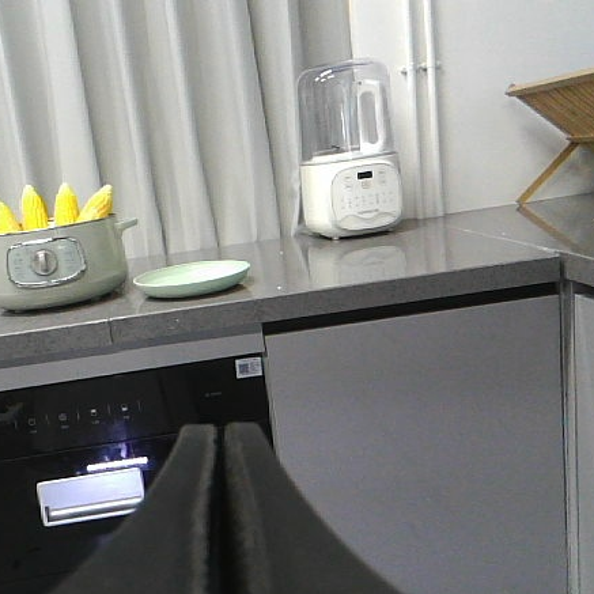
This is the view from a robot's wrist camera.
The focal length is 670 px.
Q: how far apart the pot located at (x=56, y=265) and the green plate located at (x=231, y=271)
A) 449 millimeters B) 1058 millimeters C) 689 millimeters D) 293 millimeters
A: D
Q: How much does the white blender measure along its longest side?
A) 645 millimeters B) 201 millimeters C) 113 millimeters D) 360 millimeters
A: D
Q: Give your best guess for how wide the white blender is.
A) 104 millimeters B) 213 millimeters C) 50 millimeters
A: B
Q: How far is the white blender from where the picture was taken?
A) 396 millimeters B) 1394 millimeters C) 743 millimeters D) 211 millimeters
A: B
